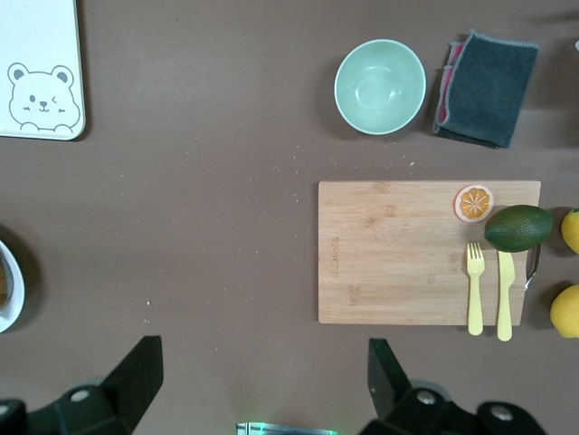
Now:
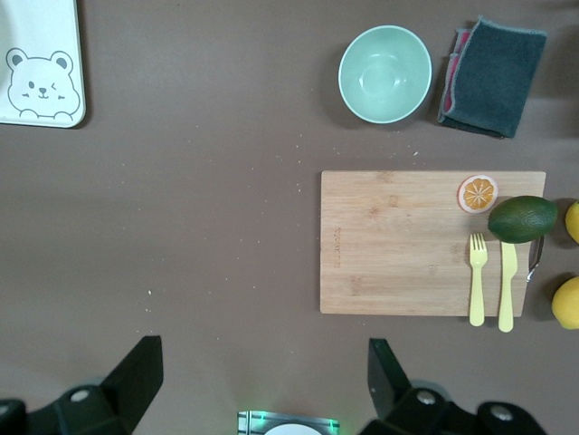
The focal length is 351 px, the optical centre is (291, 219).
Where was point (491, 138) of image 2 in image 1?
[486, 148]
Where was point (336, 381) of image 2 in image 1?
[336, 392]
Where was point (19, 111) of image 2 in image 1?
[20, 124]
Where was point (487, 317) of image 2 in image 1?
[485, 326]
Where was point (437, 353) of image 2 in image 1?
[436, 363]
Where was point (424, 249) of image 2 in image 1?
[422, 258]
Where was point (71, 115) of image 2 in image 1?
[71, 128]
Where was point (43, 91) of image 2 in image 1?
[44, 104]
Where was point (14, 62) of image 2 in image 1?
[16, 77]
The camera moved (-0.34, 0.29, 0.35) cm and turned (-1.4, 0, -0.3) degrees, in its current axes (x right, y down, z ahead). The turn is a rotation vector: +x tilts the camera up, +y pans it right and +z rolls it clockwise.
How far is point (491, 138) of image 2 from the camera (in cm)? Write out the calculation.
Match in image 1: (486, 148)
Lens distortion: small
Without the rotation = (486, 148) rotated by (1.4, 0, 0.3) degrees = (487, 140)
Parallax in x = 487 - 491 = -4 px, too small to triangulate
Estimated depth ≈ 51.2 cm
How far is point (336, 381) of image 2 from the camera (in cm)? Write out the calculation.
Match in image 1: (336, 392)
Lens distortion: small
Without the rotation = (336, 392) rotated by (1.4, 0, 0.3) degrees = (335, 382)
Parallax in x = 335 - 336 = -1 px, too small to triangulate
Estimated depth ≈ 63.6 cm
